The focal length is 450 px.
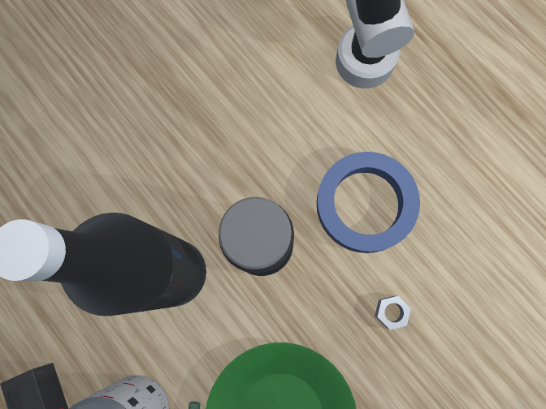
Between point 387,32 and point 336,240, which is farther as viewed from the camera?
point 336,240

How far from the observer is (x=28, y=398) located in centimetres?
45.6

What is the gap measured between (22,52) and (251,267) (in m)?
0.42

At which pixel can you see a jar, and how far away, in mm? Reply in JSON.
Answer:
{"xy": [257, 236], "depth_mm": 406}

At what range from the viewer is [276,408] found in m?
0.48

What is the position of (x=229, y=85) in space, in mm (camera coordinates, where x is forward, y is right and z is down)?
(558, -53, -146)

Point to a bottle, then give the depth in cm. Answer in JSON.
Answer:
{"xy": [102, 263], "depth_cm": 28.4}

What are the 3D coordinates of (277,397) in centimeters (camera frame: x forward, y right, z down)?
(48.5, 0.5, 20.6)

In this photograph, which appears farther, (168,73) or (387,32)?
(168,73)

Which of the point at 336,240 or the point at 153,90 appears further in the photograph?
the point at 153,90

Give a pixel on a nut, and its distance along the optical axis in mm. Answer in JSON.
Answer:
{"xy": [401, 317], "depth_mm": 487}

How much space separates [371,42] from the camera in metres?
0.45

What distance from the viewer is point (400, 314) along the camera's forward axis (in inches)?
19.64

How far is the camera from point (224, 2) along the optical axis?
57.9 cm

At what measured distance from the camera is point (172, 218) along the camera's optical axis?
529 mm

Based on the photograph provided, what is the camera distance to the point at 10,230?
0.22 m

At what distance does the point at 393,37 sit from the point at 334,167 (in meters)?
0.15

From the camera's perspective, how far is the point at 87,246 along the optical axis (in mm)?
266

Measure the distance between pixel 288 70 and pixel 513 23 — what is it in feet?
0.93

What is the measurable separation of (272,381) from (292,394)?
0.03 m
